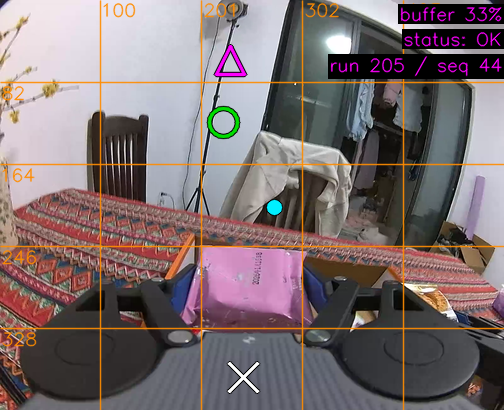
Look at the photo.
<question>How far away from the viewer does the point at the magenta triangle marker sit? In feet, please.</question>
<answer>4.9</answer>
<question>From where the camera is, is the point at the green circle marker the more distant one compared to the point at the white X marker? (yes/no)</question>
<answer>Yes</answer>
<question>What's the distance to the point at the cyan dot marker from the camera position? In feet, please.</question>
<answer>3.8</answer>
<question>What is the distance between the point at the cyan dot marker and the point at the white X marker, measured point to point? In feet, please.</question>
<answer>3.7</answer>
